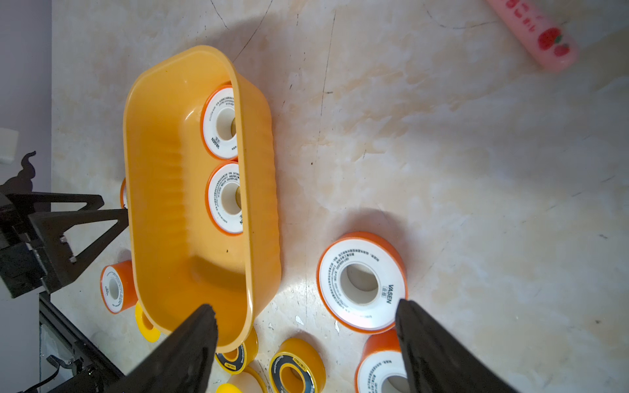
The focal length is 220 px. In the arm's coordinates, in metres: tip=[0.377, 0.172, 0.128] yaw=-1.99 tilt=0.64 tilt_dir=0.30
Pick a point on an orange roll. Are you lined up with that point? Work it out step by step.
Orange roll: pixel (362, 282)
Going straight down, the gripper lands at: (357, 258)
Offset right in the image ≈ 0.000 m
Offset up in the image ≈ -0.026 m
Image right, in the arm's axes = (cos(yaw), sin(yaw)) = (cos(-1.99), sin(-1.99)) = (-0.407, -0.913)
Image up, in the arm's axes = (-sin(yaw), cos(yaw)) = (0.913, -0.407)
Move = offset right × image right + offset up × image up = 0.000 × (-0.407, -0.913) + (-0.026) × (0.913, -0.407) = (-0.024, 0.011) m
Goal = tip + move = (0.377, 0.172) + (-0.024, 0.011) = (0.353, 0.183) m
Length of the move = √((-0.024)² + 0.011²) = 0.026 m
Lined up (within 0.02 m)? 0.026 ≥ 0.02, so no
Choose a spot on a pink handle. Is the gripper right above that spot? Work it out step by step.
Pink handle: pixel (534, 37)
Going straight down, the gripper lands at: (357, 258)
Offset right in the image ≈ 0.108 m
Offset up in the image ≈ 0.139 m
Image right, in the arm's axes = (cos(yaw), sin(yaw)) = (cos(-1.99), sin(-1.99)) = (-0.407, -0.913)
Image up, in the arm's axes = (-sin(yaw), cos(yaw)) = (0.913, -0.407)
Move = offset right × image right + offset up × image up = 0.108 × (-0.407, -0.913) + 0.139 × (0.913, -0.407) = (0.083, -0.155) m
Goal = tip + move = (0.377, 0.172) + (0.083, -0.155) = (0.460, 0.017) m
Length of the move = √(0.083² + (-0.155)²) = 0.176 m
Lined up (within 0.02 m)? 0.176 ≥ 0.02, so no
